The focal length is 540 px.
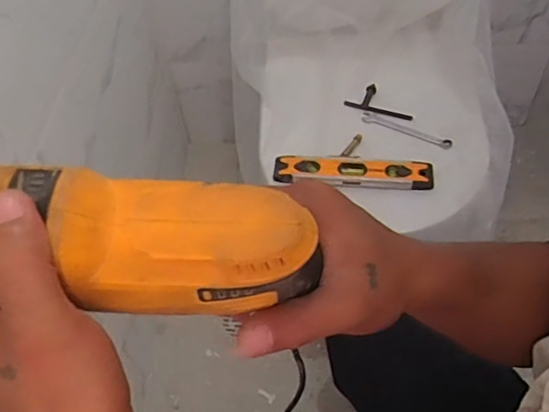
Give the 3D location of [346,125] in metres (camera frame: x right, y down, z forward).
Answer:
(0.112, -0.126, 0.845)

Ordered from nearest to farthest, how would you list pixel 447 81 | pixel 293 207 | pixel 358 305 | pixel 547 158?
pixel 293 207
pixel 358 305
pixel 447 81
pixel 547 158

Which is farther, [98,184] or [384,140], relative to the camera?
[384,140]

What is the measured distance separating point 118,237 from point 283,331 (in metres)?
0.091

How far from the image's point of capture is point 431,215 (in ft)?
2.395

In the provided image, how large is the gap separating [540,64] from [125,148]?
0.970 metres

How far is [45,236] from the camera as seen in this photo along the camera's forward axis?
216 mm

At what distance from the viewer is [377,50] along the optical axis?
88.6 cm

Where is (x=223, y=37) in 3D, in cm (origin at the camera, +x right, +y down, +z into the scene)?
(-10.9, -36.3, 116.3)

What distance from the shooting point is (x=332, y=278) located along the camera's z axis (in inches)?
10.91

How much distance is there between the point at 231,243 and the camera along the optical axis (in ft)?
0.735

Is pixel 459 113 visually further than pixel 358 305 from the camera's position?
Yes

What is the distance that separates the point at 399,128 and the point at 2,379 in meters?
0.700

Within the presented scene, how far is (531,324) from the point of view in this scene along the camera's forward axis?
1.341 feet

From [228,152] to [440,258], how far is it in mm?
1067

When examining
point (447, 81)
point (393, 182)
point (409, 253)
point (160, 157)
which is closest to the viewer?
point (409, 253)

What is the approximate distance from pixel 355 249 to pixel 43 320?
155mm

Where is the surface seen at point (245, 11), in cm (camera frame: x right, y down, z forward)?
(-4.7, -31.5, 87.4)

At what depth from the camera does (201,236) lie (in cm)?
22.6

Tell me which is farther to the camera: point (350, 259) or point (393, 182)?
point (393, 182)

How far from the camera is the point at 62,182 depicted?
228 mm

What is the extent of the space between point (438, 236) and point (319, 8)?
42.1cm

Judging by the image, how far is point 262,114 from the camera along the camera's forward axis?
0.845m
